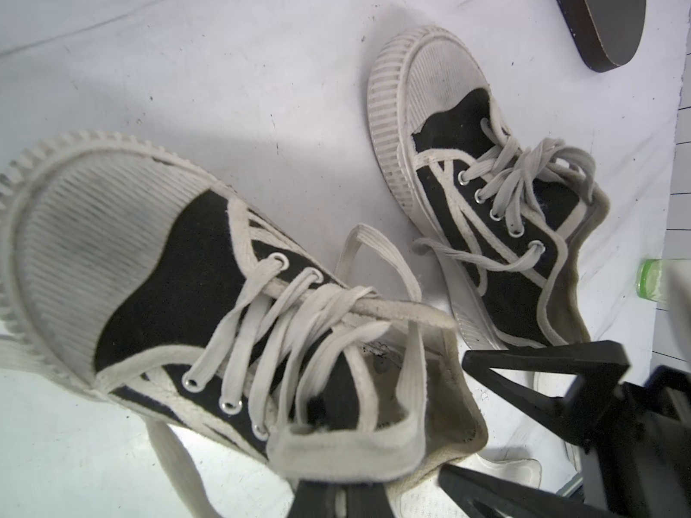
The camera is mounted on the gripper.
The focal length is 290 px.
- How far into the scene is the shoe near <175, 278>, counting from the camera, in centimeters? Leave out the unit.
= 9.8
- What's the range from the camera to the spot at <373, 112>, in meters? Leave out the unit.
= 0.175
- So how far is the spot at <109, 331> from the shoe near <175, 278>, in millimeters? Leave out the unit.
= 28
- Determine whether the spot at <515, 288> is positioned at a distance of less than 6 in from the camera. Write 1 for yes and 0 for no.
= 0
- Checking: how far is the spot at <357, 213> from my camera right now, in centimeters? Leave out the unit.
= 19.6
